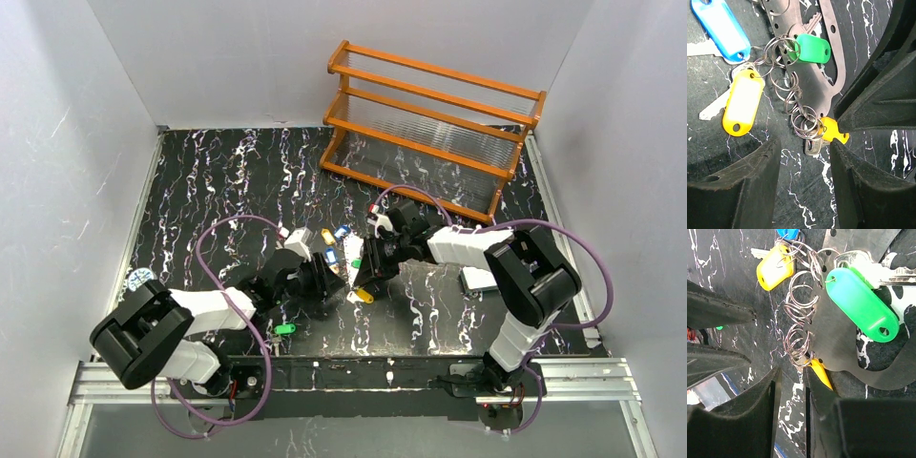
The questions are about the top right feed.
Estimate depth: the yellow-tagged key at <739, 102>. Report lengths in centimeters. 14.5 centimeters
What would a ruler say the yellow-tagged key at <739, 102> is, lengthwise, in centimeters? 5.0 centimeters
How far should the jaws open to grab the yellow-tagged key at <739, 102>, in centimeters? 2.2 centimeters
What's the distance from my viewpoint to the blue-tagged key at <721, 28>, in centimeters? 13.4 centimeters
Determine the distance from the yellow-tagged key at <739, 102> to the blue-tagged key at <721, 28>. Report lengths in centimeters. 5.0 centimeters
